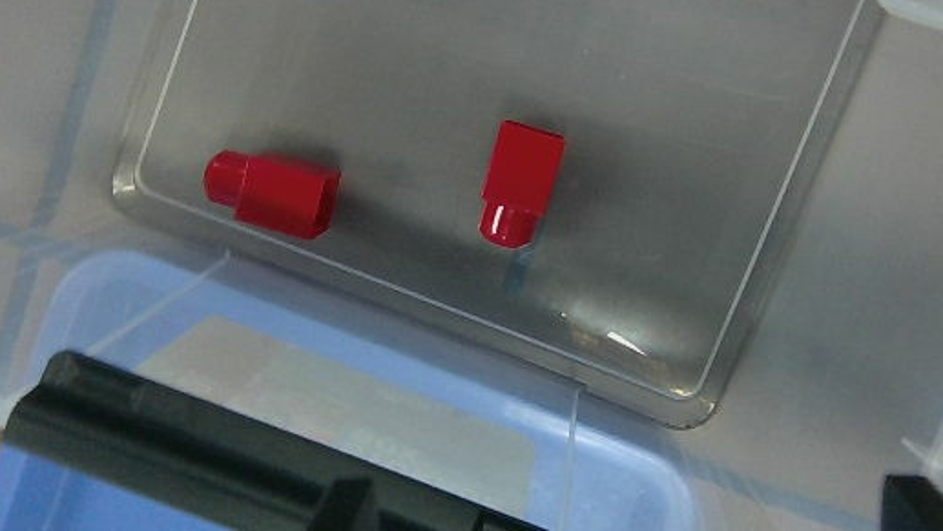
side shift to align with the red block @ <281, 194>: Left 6 in.
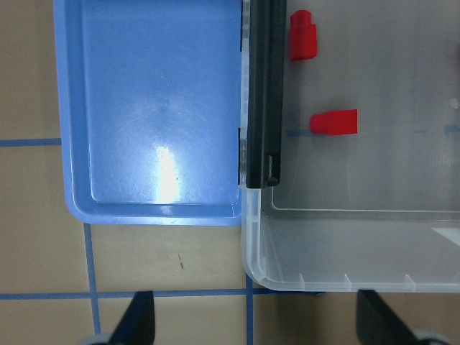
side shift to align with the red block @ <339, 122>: Right 5 in.
